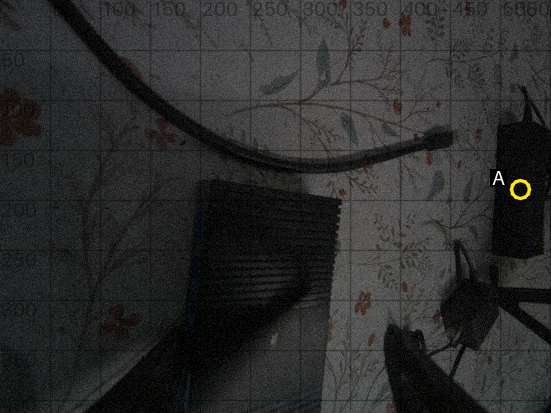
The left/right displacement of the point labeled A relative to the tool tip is 258 mm to the right.
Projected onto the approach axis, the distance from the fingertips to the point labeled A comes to 167 mm.
